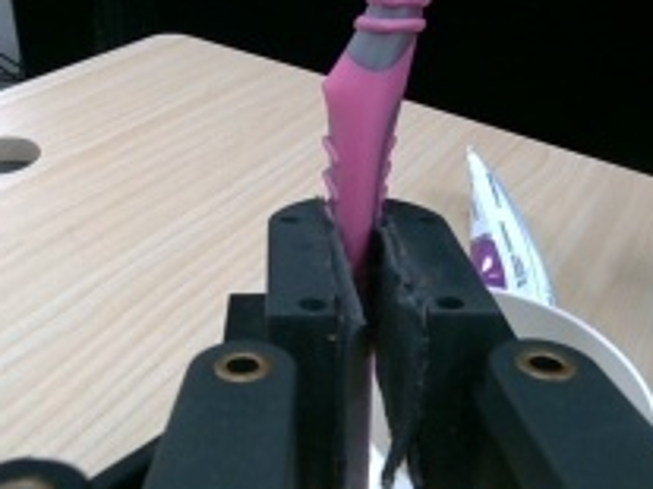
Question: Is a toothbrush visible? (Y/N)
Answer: Y

